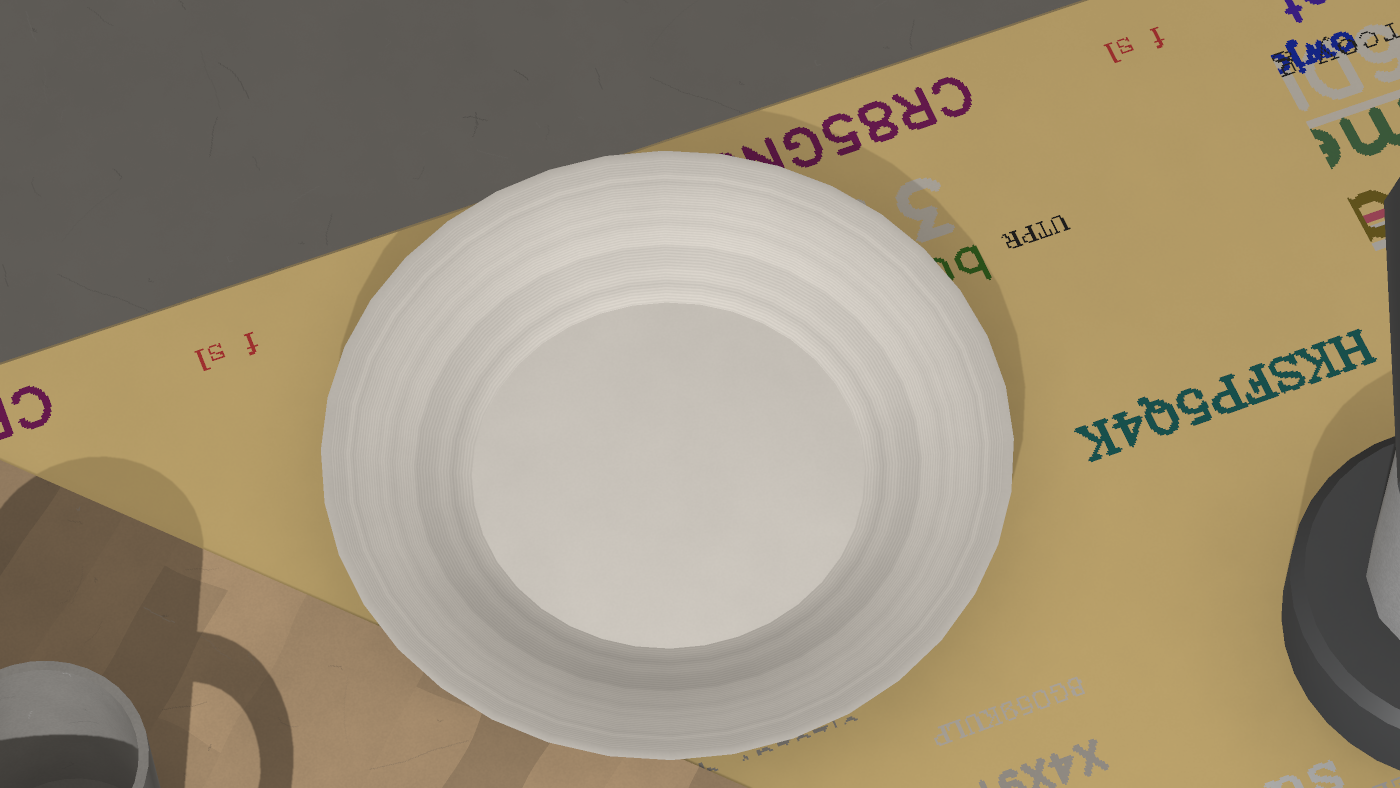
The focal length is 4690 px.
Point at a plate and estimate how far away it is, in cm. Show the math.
Position in the image: (667, 455)
Edges: (323, 435), (1011, 475)
Size in pixels = sqrt((1011 - 323)**2 + (475 - 435)**2) = 689 px
True size ~ 21.8 cm
Depth = focal length * true size / size in pixels = 4690 * 21.8 / 689 = 148.4 cm
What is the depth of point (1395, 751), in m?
1.439
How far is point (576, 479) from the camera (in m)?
1.500
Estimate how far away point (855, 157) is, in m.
1.563
